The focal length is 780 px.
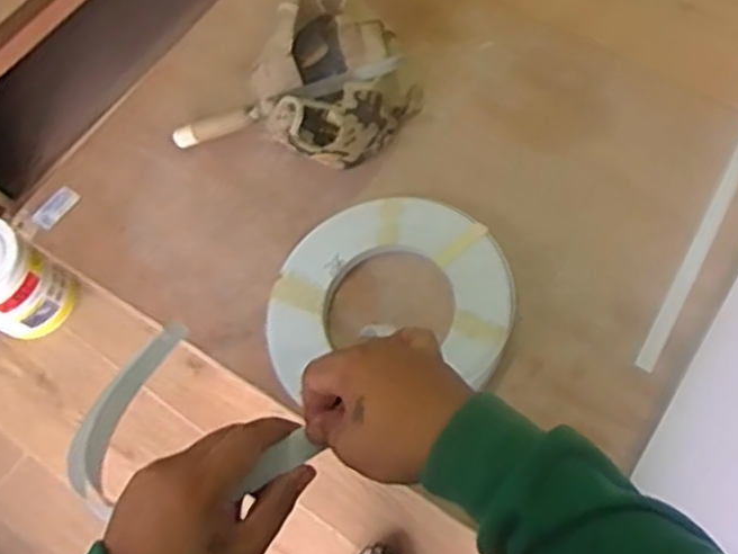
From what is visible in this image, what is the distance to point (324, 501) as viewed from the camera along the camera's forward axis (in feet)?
4.540

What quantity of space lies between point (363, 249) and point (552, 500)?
556mm

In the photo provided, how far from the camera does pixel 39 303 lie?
1.612m

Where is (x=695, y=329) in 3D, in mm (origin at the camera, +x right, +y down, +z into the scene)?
(363, 60, 825)

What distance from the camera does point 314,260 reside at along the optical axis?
0.931 meters

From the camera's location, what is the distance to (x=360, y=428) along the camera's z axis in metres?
0.453

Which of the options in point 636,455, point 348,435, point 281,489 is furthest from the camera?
point 636,455

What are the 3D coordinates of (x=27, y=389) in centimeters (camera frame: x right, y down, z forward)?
(-62.2, 20.6, 165.5)

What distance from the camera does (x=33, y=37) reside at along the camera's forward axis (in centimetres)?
155.2

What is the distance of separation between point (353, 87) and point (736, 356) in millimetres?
523

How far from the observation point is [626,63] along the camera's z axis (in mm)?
991

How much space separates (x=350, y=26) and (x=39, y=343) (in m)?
1.036

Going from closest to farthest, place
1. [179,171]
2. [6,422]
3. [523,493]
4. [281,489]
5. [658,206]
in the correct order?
[523,493], [281,489], [658,206], [179,171], [6,422]

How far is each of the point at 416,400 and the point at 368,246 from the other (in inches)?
18.78

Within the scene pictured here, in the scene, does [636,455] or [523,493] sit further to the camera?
[636,455]

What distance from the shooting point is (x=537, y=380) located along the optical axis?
2.744 feet

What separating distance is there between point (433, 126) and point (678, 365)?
0.422 meters

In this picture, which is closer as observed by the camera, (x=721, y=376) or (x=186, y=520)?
(x=186, y=520)

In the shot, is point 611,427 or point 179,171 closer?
point 611,427

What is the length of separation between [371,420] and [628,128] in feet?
2.141

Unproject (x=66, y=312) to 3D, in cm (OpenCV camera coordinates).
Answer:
(-55.7, 6.3, 165.2)

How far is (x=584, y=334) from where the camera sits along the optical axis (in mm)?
855

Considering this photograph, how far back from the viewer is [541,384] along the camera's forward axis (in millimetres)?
834
